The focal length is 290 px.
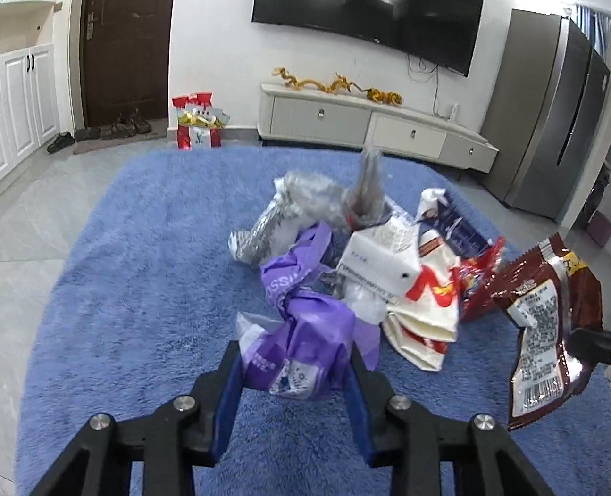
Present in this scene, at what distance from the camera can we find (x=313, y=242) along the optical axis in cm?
16.2

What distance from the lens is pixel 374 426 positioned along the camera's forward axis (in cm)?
7.0

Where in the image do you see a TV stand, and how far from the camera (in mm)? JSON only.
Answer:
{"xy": [372, 120], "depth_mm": 1641}

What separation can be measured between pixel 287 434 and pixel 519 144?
2.421 meters

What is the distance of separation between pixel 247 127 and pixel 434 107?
1.408 m

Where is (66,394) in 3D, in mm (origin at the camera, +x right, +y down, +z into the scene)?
(-162, 96, 126)

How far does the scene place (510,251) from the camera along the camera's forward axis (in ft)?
1.184

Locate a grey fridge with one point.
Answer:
(552, 111)

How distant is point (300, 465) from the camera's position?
0.132m

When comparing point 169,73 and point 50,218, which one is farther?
point 169,73

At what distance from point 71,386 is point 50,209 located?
147.1 cm

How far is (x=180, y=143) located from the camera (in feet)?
5.363

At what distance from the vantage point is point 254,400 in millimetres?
162

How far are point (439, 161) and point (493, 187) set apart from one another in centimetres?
57.8

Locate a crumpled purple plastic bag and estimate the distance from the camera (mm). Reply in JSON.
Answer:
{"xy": [297, 332], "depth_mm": 110}

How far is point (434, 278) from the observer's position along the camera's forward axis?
0.774ft

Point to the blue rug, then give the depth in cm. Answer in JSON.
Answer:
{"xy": [146, 285], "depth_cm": 21.8}

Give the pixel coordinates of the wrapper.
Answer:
(542,323)

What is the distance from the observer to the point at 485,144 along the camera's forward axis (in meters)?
1.855

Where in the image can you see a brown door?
(127,40)

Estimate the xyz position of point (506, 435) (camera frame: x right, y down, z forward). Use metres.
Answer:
(0.058, 0.050, 0.053)

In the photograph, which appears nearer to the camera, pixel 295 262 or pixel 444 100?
pixel 295 262
